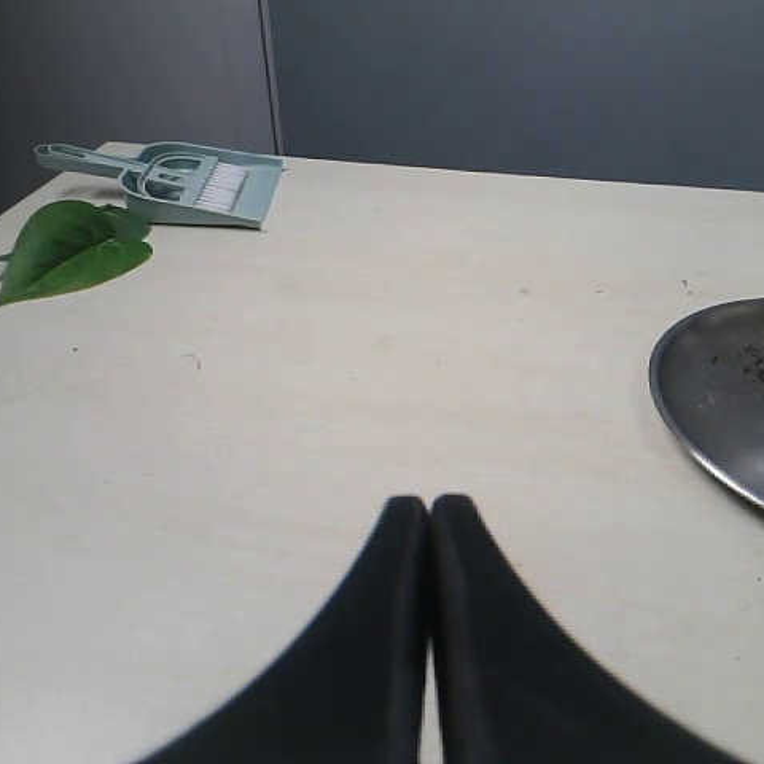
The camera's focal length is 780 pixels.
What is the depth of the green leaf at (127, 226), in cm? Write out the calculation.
Physical size ≈ 3.2 cm
Edge pixels: (105, 215), (145, 235)
Size in the image = √((145 - 105)² + (235 - 215)²) = 45 px
Depth = focal length · physical size / size in the image = 780 · 3.2 / 45 = 55.5 cm
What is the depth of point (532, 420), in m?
0.410
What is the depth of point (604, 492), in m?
0.368
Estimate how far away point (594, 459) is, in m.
0.386
